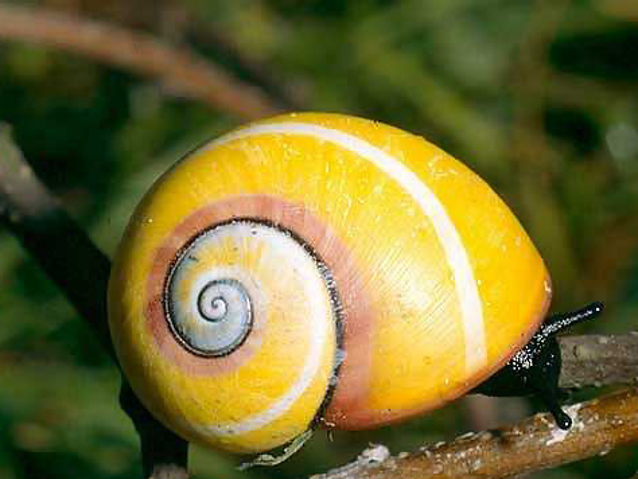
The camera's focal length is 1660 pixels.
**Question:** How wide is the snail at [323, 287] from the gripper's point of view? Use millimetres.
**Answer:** 16 millimetres

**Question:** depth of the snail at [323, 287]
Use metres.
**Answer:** 0.084 metres

